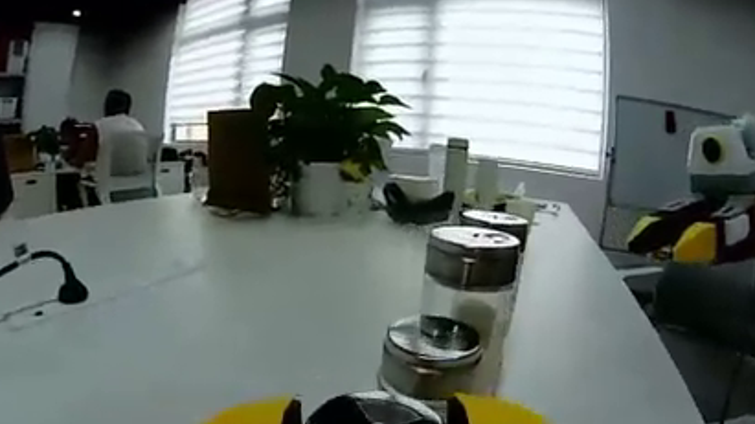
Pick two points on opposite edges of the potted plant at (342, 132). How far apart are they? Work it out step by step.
Real size ~ 30.9 cm
Edge pixels: (268, 155), (393, 117)
Size in pixels = sqrt((393 - 268)**2 + (155 - 117)**2) = 131 px
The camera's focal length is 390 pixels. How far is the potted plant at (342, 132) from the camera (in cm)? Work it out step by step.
Depth = focal length * real size / size in pixels = 390 * 30.9 / 131 = 92.0 cm
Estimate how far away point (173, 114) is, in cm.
359.9
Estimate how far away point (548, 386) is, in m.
0.265
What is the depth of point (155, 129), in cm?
367.1
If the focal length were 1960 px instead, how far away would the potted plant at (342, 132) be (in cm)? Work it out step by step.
Depth = focal length * real size / size in pixels = 1960 * 30.9 / 131 = 462.3 cm
